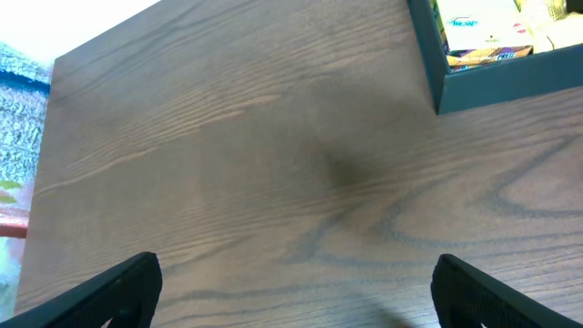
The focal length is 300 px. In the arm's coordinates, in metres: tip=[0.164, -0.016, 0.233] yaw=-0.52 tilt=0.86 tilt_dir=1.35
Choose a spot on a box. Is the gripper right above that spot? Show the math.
Box: pixel (543, 73)
Where the gripper would land: (369, 273)
Gap right in the image ≈ 0.181 m
Gap up in the image ≈ 0.179 m
Image right, in the arm's axes = (cos(yaw), sin(yaw)) = (cos(-0.52), sin(-0.52)) = (0.868, -0.497)
Image up, in the arm's axes = (-sin(yaw), cos(yaw)) = (0.497, 0.868)
Move = gap right × image right + gap up × image up = 0.181 × (0.868, -0.497) + 0.179 × (0.497, 0.868) = (0.246, 0.065) m
New position = tip + move = (0.164, -0.016) + (0.246, 0.065) = (0.410, 0.049) m
Length of the move = √(0.246² + 0.065²) = 0.254 m
Lined up (within 0.02 m)? 0.254 ≥ 0.02, so no
